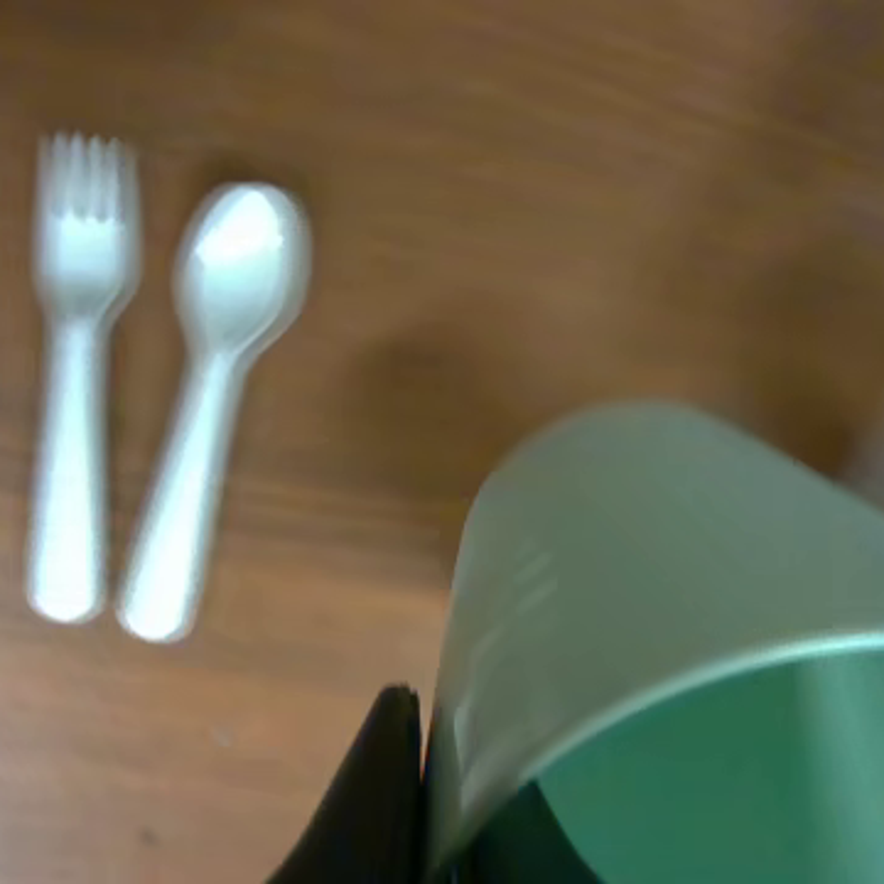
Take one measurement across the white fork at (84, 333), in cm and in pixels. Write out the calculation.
Actual size ~ 16.4 cm
Opposite edges: (78, 622), (89, 141)
Size in pixels = sqrt((89 - 78)**2 + (622 - 141)**2) = 481 px
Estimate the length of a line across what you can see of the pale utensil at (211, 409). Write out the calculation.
Actual size ~ 16.4 cm
Opposite edges: (160, 640), (261, 184)
Size in pixels = sqrt((261 - 160)**2 + (640 - 184)**2) = 467 px
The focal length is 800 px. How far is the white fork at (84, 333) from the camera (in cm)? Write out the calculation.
Distance = focal length * actual size / size in pixels = 800 * 16.4 / 481 = 27.3 cm
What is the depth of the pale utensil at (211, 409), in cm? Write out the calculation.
Distance = focal length * actual size / size in pixels = 800 * 16.4 / 467 = 28.1 cm
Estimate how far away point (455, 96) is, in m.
0.269
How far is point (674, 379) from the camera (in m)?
0.298
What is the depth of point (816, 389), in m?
0.309
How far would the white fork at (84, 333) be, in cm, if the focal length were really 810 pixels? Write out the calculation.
Distance = focal length * actual size / size in pixels = 810 * 16.4 / 481 = 27.6 cm
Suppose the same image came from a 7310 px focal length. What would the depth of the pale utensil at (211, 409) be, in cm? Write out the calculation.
Distance = focal length * actual size / size in pixels = 7310 * 16.4 / 467 = 256.7 cm
